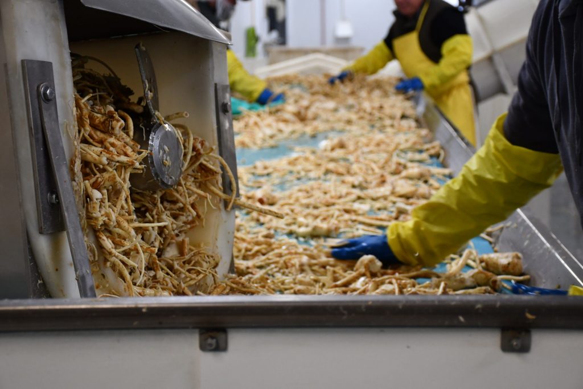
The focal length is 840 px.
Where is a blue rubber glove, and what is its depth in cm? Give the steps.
Position in the image: (366, 249)
Edge pixels: (332, 248), (391, 250)
Span in pixels = sqrt((391 - 332)**2 + (250 - 248)**2) = 59 px
Physical span ~ 11.5 cm
Distance = focal length * physical span / span in pixels = 840 * 11.5 / 59 = 163.7 cm
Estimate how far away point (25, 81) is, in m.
1.047
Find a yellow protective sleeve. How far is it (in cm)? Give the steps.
Position in the image: (472, 199)
Edge pixels: (397, 256), (557, 154)
Span in pixels = sqrt((557 - 397)**2 + (256 - 154)**2) = 190 px
Physical span ~ 34.4 cm
Distance = focal length * physical span / span in pixels = 840 * 34.4 / 190 = 152.1 cm
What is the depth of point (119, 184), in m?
1.164
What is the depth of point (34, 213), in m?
1.067
